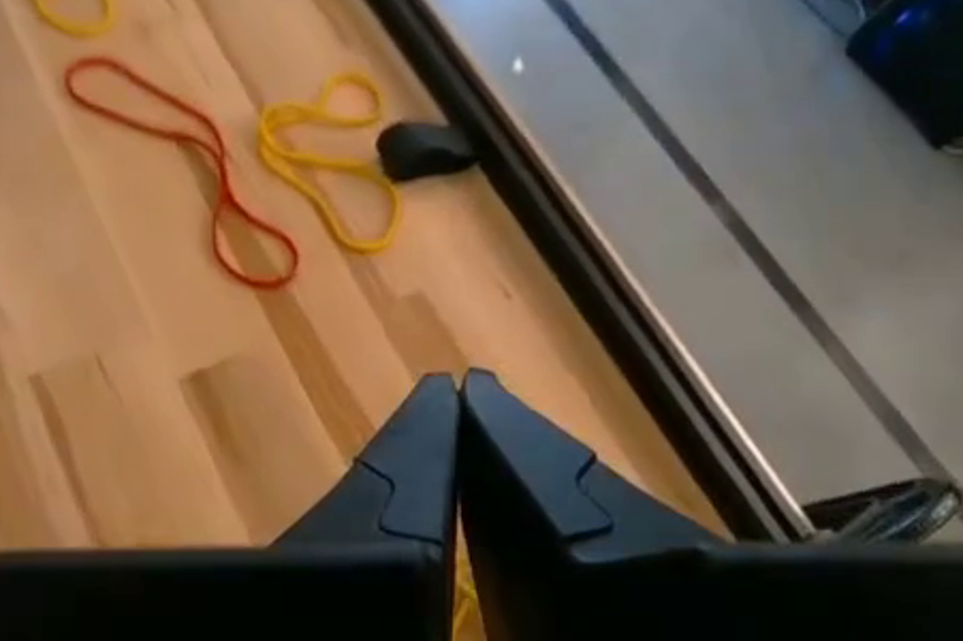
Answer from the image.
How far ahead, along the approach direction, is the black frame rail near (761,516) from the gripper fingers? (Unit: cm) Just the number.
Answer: 15.0
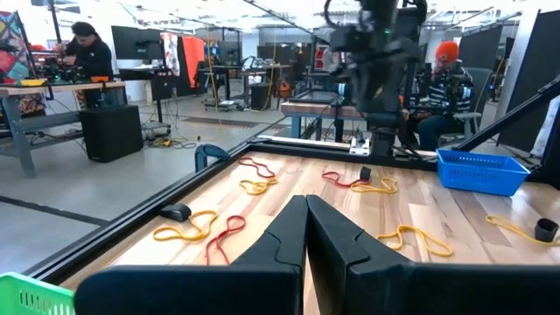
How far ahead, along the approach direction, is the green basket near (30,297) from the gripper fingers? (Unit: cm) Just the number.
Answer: 9.5
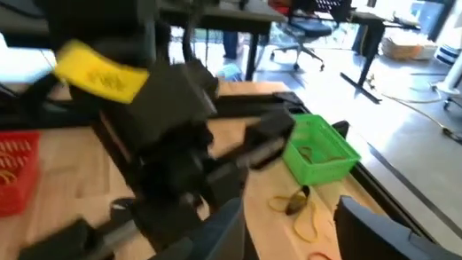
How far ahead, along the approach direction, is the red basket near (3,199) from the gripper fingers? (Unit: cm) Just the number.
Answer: 20.6
